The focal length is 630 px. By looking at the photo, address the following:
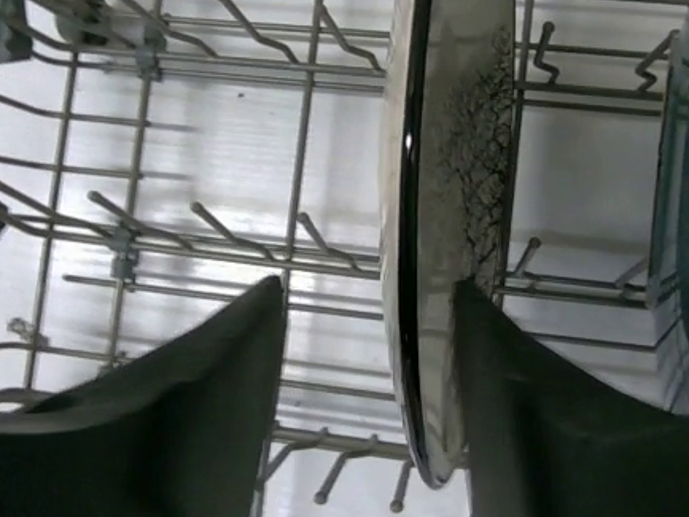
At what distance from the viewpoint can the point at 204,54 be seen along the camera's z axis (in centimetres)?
35.1

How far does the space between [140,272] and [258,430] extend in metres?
0.272

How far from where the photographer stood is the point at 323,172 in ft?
1.112

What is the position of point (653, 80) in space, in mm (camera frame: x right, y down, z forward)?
(153, -88, 294)

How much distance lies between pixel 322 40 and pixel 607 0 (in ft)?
0.499

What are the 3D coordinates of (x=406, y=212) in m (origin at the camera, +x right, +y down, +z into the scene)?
(0.012, -0.009, 0.116)

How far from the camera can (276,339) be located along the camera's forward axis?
0.140 m

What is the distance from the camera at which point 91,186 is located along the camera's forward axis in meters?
0.380

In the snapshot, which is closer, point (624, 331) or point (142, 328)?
point (624, 331)

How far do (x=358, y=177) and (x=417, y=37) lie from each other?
0.225 meters

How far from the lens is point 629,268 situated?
301 mm

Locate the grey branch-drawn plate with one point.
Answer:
(449, 155)

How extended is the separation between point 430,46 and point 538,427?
0.075 meters

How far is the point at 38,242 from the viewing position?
0.388m

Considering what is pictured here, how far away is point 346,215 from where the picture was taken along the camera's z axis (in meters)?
0.337

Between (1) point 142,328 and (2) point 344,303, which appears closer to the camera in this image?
(2) point 344,303

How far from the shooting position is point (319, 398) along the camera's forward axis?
0.352 m

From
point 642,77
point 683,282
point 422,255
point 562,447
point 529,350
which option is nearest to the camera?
point 562,447
